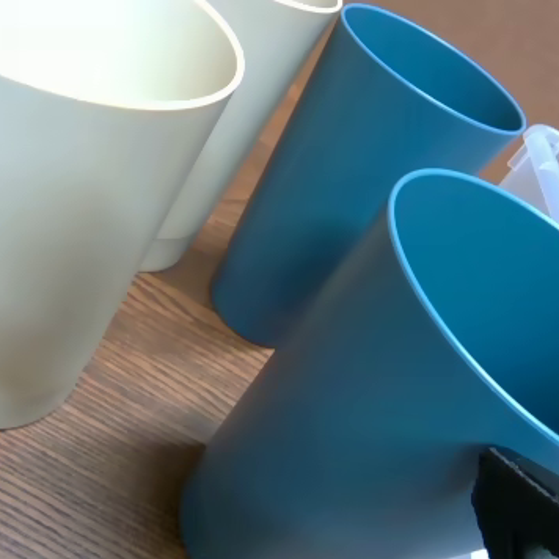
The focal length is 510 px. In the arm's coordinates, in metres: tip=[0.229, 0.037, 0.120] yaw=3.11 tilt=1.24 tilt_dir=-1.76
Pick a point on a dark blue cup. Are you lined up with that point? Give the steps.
Dark blue cup: at (404, 110)
Where the gripper would land if it went straight down: below the image
Error right in the image ≈ 0.060 m
Error up in the image ≈ 0.136 m
Image right, in the arm's axes = (cos(yaw), sin(yaw)) = (cos(3.11), sin(3.11)) = (-1.000, 0.032)
Image up, in the arm's axes = (-sin(yaw), cos(yaw)) = (-0.032, -1.000)
Move = error right · image right + error up · image up = 0.060 · (-1.000, 0.032) + 0.136 · (-0.032, -1.000) = (-0.064, -0.134) m
Goal = tip + move = (0.229, 0.037) + (-0.064, -0.134) = (0.165, -0.097) m
Length of the move = √((-0.064)² + (-0.134)²) = 0.148 m
Lined up (within 0.02 m)? 0.148 ≥ 0.02, so no
